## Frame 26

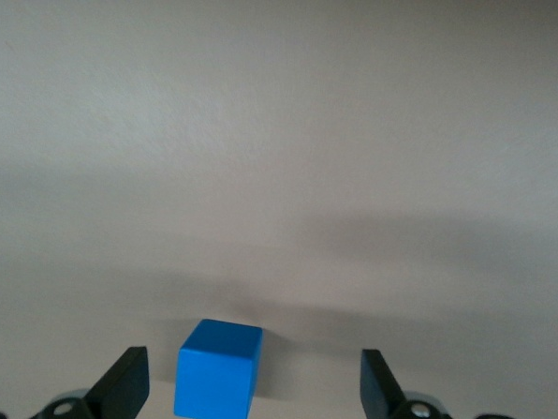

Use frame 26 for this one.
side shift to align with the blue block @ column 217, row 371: 1 in left.
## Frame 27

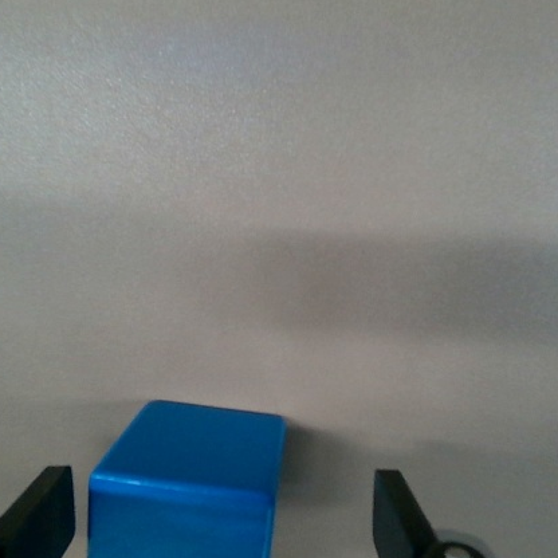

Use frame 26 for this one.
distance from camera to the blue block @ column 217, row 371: 9 in.
